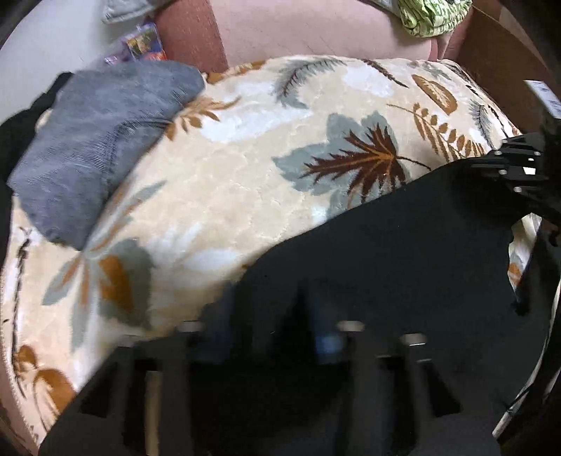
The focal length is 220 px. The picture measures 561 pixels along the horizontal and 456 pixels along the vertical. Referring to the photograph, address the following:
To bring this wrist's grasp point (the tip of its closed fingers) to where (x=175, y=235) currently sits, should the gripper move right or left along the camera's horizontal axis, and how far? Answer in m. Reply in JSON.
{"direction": "left", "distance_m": 0.065}

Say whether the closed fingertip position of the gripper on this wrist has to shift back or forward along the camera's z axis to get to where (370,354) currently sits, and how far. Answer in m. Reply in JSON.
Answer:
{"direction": "back", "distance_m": 0.069}

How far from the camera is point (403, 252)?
133 mm

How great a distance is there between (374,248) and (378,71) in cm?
34.3

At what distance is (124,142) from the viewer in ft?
0.488

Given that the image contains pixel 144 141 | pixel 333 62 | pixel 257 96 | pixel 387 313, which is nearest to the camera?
pixel 387 313

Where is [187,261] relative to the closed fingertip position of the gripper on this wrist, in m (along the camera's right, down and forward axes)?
(-0.053, -0.014, 0.002)

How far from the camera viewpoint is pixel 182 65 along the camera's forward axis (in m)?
0.196

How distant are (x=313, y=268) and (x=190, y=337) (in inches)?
3.30

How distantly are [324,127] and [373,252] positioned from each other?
5.19 inches

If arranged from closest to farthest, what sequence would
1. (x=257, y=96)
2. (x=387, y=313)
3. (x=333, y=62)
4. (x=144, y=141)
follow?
(x=387, y=313)
(x=144, y=141)
(x=257, y=96)
(x=333, y=62)

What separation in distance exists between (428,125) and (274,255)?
0.266m

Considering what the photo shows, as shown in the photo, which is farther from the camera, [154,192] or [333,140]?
[333,140]

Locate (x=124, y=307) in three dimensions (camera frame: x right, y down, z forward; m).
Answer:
(-0.091, 0.049, 0.107)

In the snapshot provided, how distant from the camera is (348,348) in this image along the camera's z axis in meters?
0.069

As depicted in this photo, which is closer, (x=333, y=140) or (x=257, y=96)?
(x=333, y=140)

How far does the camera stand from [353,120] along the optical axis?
199 mm

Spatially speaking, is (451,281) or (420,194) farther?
(420,194)

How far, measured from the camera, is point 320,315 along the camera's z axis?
0.088 metres

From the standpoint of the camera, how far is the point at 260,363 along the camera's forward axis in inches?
4.07

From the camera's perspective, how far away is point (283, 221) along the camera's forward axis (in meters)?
0.149

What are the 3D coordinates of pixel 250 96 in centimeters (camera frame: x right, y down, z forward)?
(-2.3, -15.9, 22.4)

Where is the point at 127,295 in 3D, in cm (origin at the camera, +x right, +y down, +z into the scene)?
(-9.1, 4.2, 11.2)

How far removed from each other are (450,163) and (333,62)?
24.9cm

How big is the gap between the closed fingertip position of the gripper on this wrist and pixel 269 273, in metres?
0.008

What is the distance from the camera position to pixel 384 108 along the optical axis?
0.212 m

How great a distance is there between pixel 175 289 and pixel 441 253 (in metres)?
0.193
